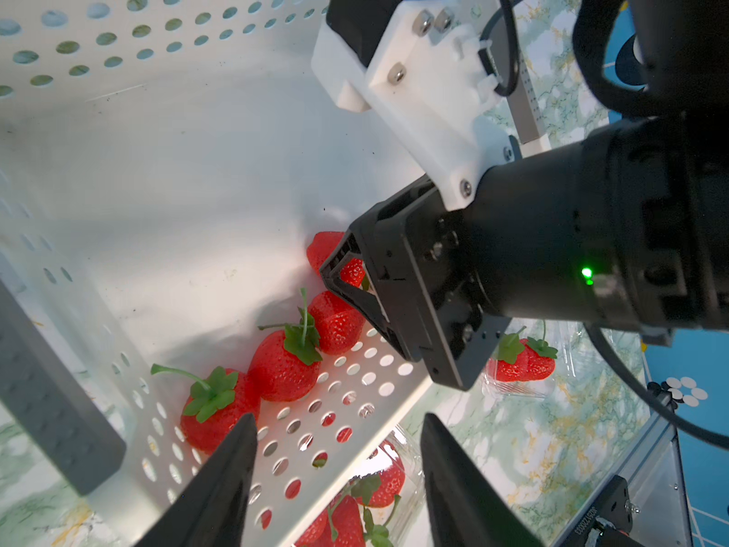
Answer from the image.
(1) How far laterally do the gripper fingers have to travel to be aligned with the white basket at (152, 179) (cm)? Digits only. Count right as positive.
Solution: -10.0
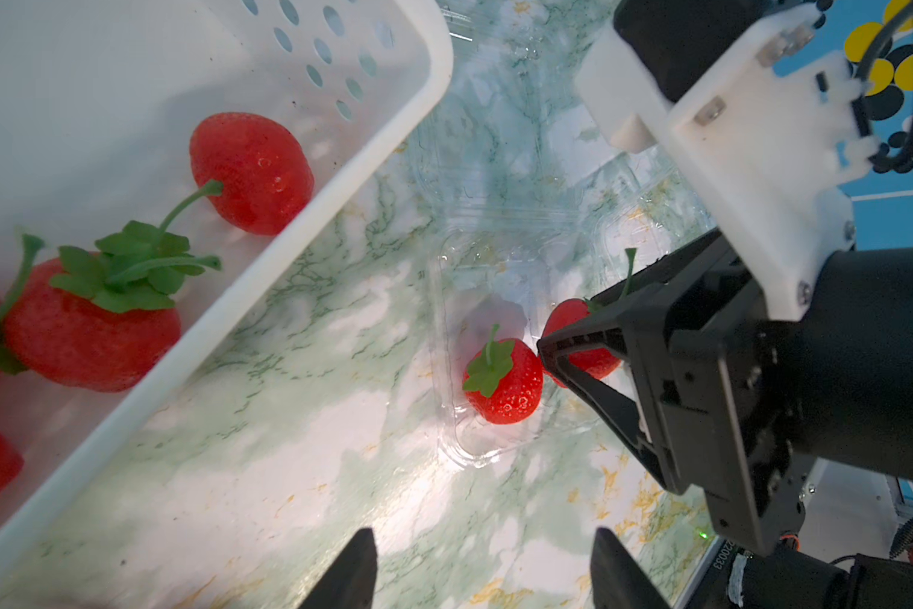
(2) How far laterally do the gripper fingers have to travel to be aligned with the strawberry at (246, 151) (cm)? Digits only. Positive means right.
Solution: -8.0
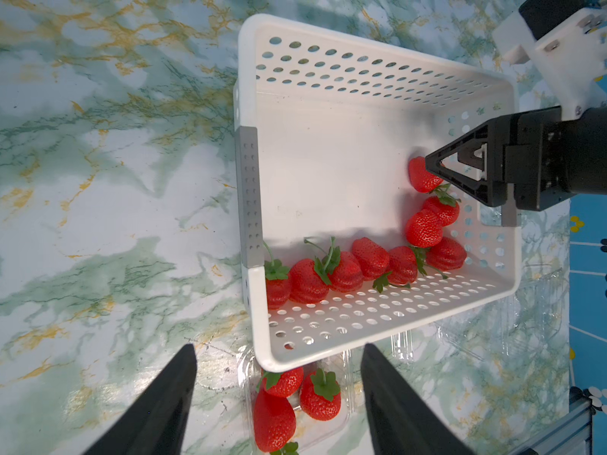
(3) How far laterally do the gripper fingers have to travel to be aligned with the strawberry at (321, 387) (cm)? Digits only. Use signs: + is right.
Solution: 4.6
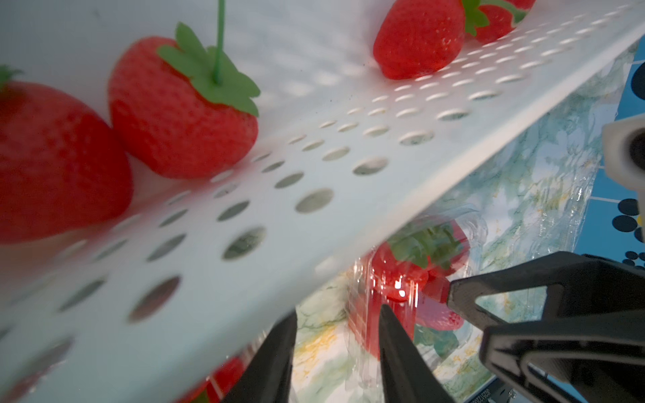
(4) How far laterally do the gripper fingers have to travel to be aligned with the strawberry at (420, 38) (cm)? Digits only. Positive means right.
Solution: 3.8
